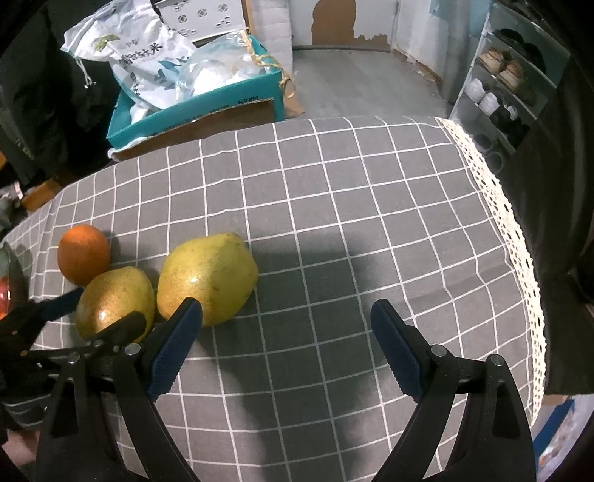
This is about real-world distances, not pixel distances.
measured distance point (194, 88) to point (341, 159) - 336 millimetres
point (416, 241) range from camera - 194 millimetres
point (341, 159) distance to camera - 220 millimetres
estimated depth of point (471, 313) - 155 millimetres
